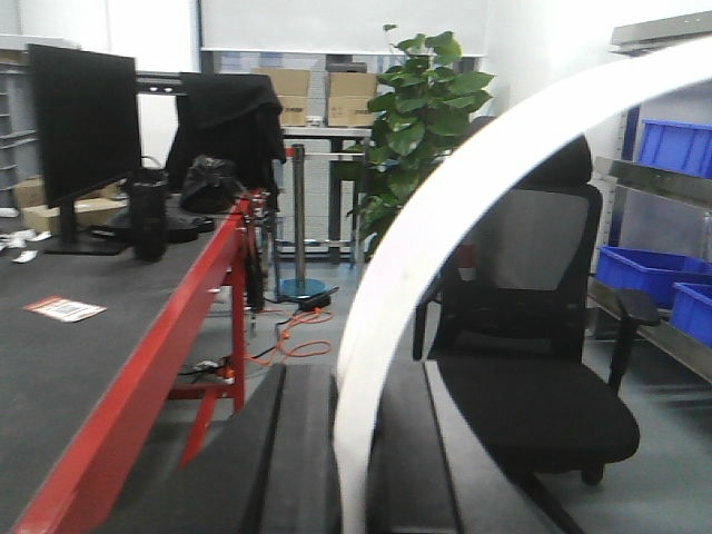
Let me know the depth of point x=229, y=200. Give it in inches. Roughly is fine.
Point x=229, y=200 sits about 75 in away.
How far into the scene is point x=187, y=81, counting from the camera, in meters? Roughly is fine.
The depth is 2.05 m.
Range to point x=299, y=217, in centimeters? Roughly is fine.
Maybe 312 cm.
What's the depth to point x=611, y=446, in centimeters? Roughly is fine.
It's 131 cm away.
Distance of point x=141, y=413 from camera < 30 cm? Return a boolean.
false
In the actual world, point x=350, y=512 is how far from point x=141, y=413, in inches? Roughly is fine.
Roughly 28 in in a straight line.
